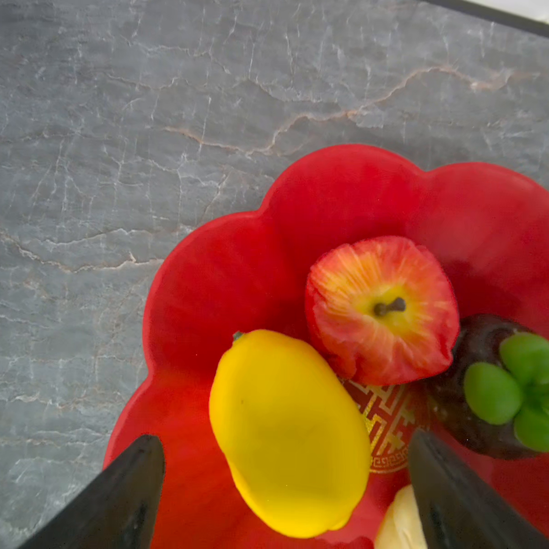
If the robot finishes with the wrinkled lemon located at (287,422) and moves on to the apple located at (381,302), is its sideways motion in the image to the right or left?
right
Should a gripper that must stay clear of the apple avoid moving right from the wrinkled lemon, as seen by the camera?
yes
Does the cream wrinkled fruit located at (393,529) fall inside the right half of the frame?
yes
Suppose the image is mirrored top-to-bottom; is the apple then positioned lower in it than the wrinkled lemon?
yes
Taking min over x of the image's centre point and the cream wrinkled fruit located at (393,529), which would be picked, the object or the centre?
the centre
